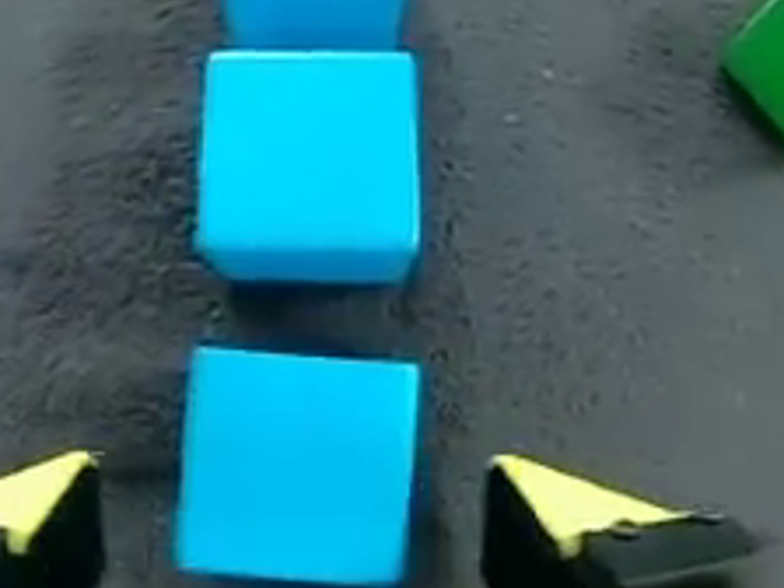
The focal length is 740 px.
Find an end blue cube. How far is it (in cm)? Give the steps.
Pixel: (299, 463)
Edges: (183, 460), (414, 477)
Apparent size = √((414 - 183)² + (477 - 460)²) = 232 px
True size ≈ 3.0 cm
Distance from the camera = focal length · true size / apparent size = 740 · 3.0 / 232 = 9.6 cm
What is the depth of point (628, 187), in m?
0.129
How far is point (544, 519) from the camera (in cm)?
8.4
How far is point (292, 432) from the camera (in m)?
0.092
